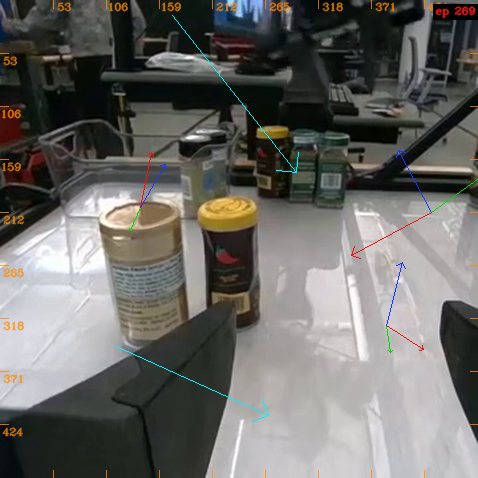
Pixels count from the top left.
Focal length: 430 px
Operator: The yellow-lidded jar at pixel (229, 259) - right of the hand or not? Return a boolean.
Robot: false
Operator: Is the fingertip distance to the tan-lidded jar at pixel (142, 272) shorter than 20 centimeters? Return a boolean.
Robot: false
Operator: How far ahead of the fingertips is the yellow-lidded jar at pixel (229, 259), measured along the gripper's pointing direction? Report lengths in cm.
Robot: 22.6 centimeters
